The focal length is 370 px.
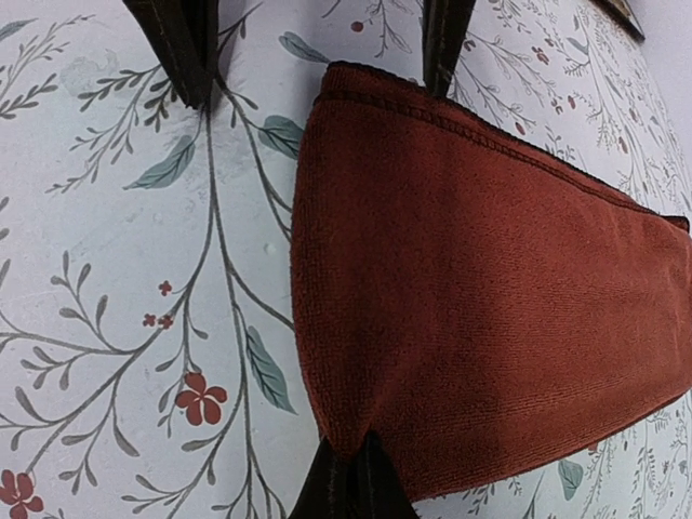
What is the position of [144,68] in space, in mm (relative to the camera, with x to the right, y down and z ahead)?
(-73, -68, 107)

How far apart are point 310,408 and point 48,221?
0.101m

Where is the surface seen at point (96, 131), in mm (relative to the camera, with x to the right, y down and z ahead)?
(-82, -41, 97)

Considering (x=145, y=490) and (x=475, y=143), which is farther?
(x=475, y=143)

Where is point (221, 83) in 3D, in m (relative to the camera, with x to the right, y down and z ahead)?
(-0.045, -0.062, 0.117)

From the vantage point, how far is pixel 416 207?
128 mm

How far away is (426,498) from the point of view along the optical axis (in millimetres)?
114

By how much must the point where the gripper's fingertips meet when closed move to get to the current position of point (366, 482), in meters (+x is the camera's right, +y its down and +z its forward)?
(0.003, -0.004, -0.024)

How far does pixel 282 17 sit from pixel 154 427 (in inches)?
6.28

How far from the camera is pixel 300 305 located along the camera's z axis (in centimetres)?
10.7

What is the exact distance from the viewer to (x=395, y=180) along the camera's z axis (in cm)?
12.8

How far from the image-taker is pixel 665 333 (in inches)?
7.32

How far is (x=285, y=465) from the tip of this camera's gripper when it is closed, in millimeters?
24

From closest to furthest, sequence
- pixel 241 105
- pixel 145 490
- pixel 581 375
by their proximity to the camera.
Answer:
pixel 145 490 < pixel 241 105 < pixel 581 375

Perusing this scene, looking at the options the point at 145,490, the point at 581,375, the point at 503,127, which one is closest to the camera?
the point at 145,490

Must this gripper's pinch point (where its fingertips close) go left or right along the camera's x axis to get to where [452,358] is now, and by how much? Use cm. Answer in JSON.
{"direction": "right", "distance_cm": 3.5}

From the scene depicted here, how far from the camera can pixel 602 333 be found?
157 mm

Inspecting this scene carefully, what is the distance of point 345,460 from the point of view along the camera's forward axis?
0.083 metres

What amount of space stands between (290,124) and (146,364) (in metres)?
0.092

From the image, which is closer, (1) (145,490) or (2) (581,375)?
(1) (145,490)

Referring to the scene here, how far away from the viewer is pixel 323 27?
0.456 ft

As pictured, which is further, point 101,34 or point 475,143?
point 475,143

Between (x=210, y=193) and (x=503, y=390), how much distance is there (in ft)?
0.415

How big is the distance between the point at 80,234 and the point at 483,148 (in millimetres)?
156

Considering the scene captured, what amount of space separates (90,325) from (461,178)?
0.458 ft

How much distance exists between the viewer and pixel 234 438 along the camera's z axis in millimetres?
96

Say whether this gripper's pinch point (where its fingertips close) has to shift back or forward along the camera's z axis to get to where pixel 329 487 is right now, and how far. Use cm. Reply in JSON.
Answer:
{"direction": "back", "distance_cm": 2.8}
